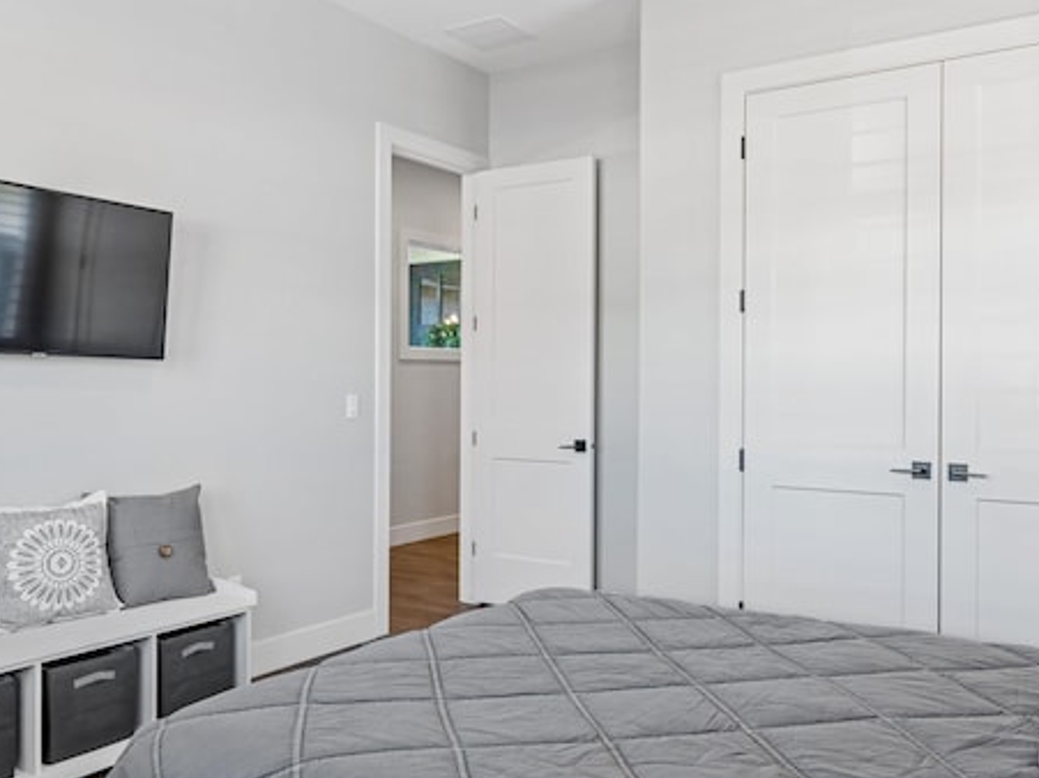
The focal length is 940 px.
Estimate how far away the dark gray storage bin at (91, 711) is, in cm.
288.1
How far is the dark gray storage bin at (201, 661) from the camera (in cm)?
321.2
